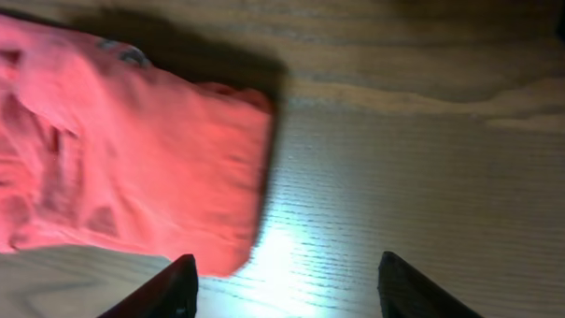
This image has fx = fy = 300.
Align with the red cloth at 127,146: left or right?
Aligning the TCP with the red cloth at 127,146 requires a shift to the left.
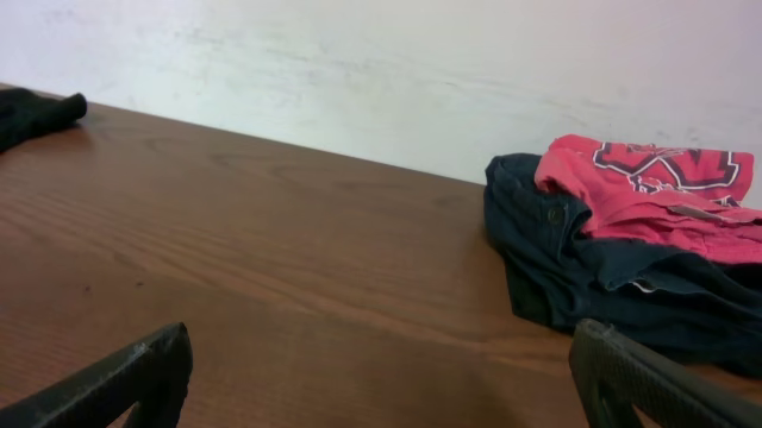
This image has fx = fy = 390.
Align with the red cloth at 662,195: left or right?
Aligning the TCP with the red cloth at 662,195 requires a shift to the right.
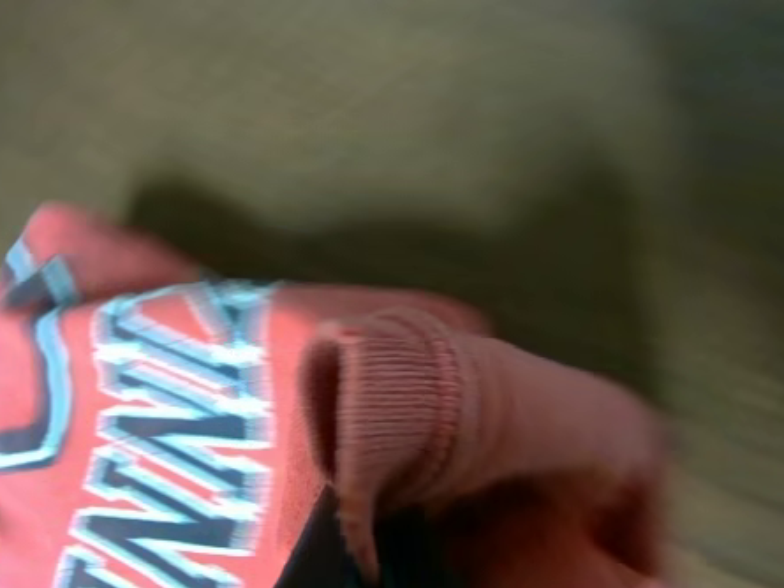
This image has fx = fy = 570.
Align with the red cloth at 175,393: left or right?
Aligning the TCP with the red cloth at 175,393 requires a shift to the left.
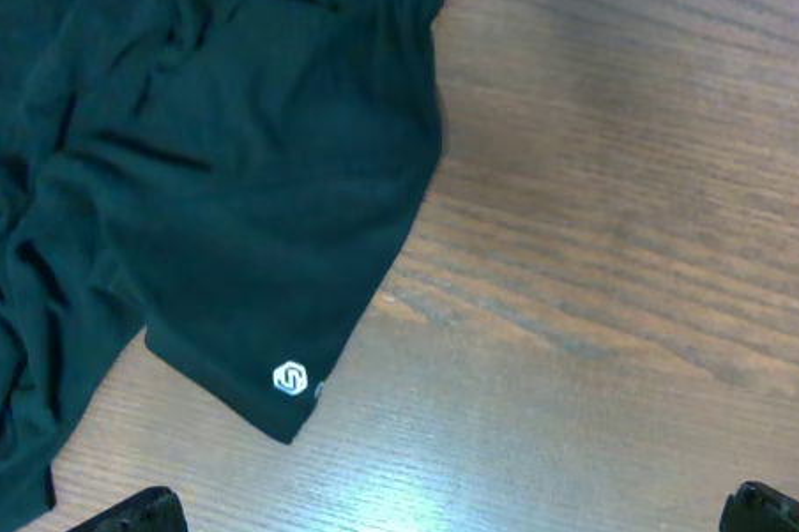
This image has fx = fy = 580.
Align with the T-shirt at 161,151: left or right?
Aligning the TCP with the T-shirt at 161,151 requires a shift to the left.
